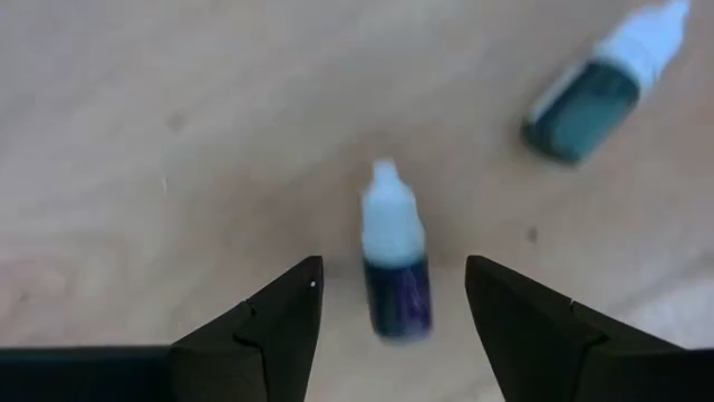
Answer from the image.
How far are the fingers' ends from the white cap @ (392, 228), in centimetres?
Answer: 1.5
